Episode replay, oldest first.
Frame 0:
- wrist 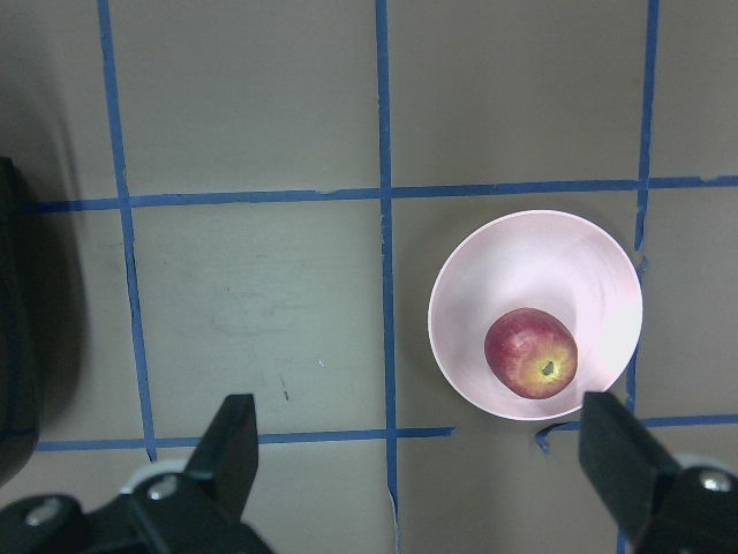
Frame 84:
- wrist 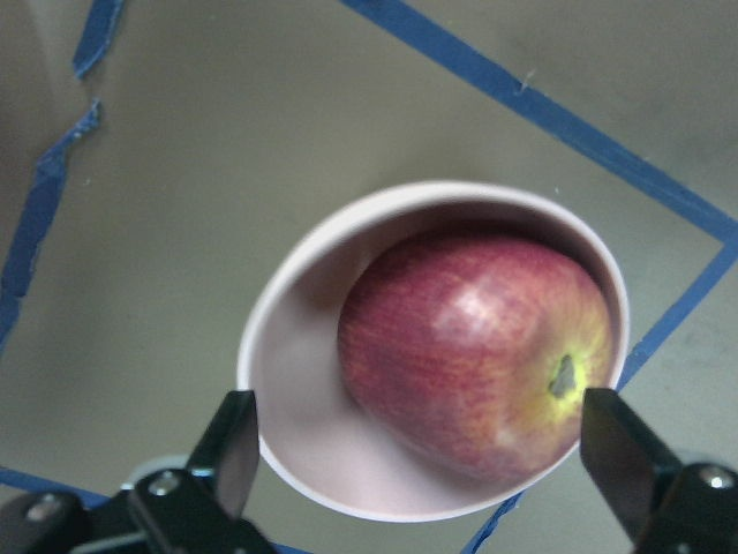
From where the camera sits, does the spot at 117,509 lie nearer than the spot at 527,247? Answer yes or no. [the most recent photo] Yes
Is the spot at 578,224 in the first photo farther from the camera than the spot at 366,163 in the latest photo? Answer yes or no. Yes
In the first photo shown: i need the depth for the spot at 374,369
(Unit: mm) About 526 mm
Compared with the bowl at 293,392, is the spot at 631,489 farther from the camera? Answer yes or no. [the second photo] No
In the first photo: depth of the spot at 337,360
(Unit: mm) About 524 mm
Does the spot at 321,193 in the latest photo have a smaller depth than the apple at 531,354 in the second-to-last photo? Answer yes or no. Yes
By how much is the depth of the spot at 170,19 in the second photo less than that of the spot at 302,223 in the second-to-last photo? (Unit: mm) 333 mm
